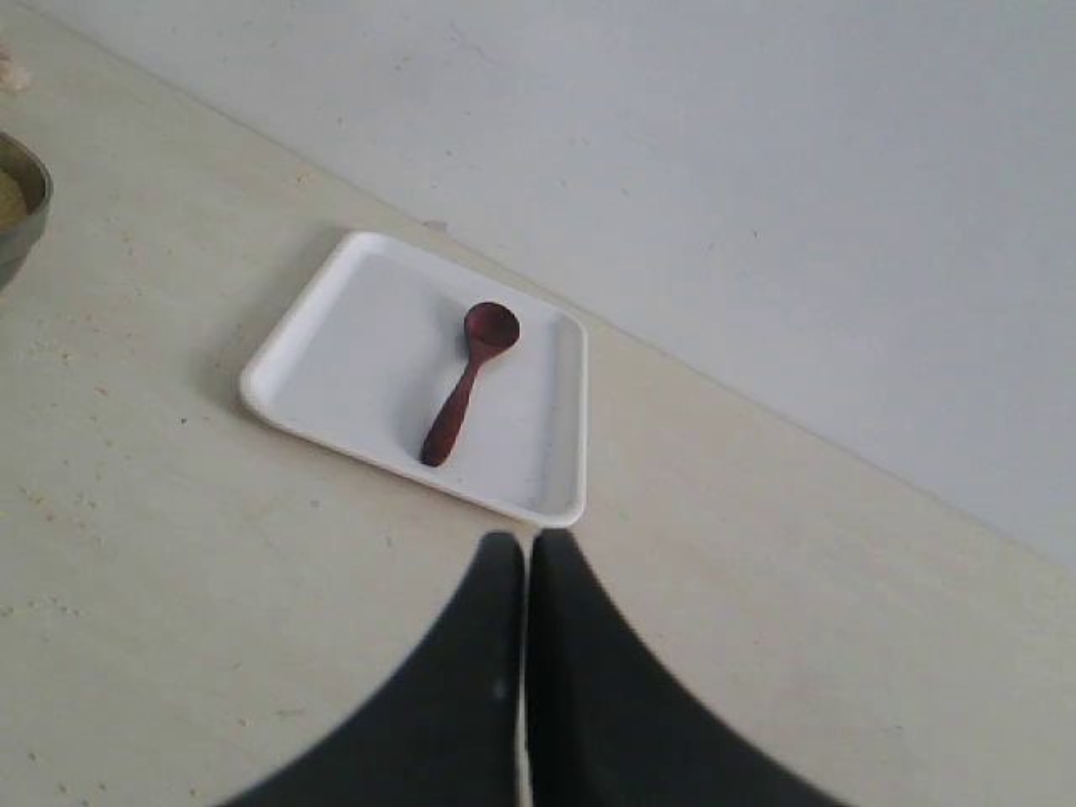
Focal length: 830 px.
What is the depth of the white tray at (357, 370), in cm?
50.4
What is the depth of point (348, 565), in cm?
37.0
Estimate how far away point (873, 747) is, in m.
0.415
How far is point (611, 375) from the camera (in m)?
0.624
